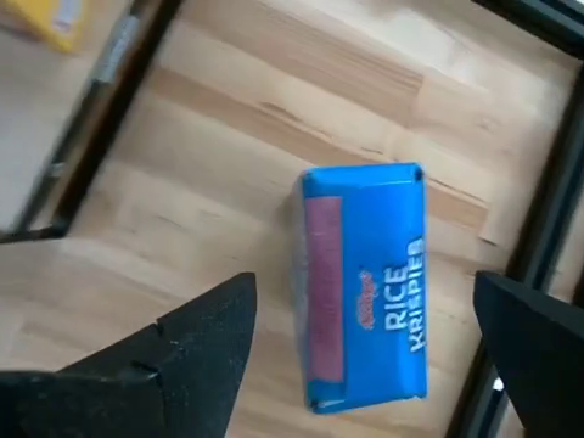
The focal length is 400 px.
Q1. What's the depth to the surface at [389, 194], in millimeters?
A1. Depth: 114 millimeters.

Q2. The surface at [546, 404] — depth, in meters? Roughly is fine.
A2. 0.07 meters from the camera.

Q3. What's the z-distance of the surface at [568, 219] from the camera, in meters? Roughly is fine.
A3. That's 0.24 meters.

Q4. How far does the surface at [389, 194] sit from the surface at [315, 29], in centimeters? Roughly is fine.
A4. Around 17 centimeters.

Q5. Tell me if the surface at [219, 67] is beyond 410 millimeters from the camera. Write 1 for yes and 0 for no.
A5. 0

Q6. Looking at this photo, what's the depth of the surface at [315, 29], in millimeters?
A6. It's about 242 millimeters away.

